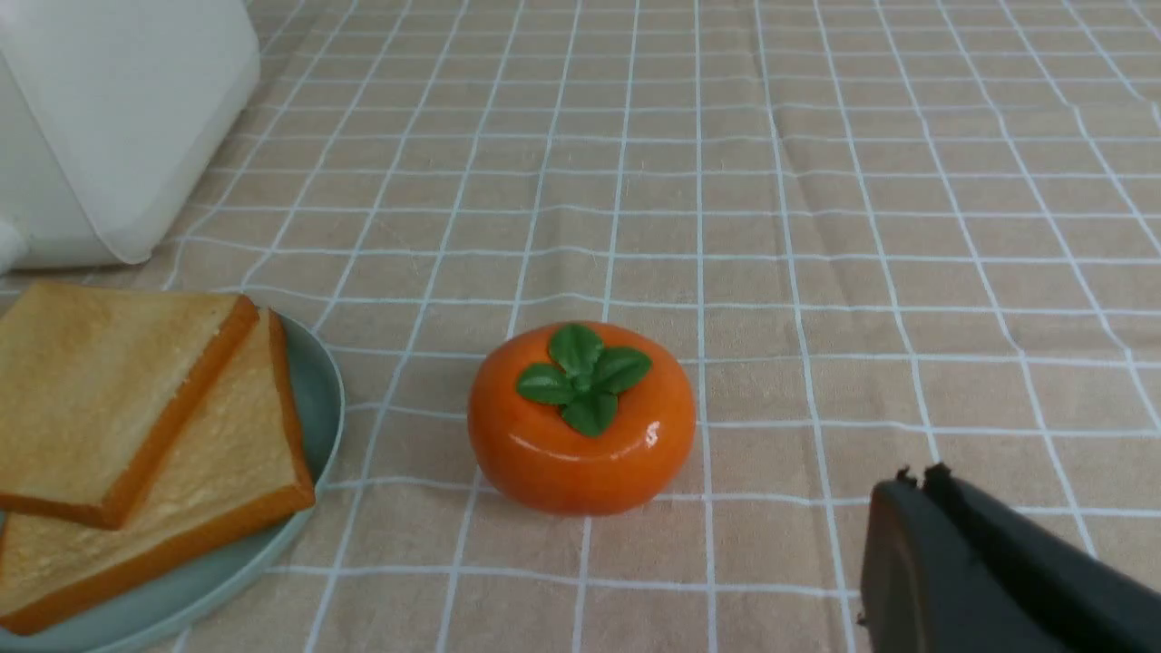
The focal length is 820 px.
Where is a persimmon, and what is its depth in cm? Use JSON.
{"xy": [582, 414], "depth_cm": 30.2}
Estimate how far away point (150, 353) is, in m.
0.351
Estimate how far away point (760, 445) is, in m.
0.355
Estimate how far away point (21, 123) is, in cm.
36.6
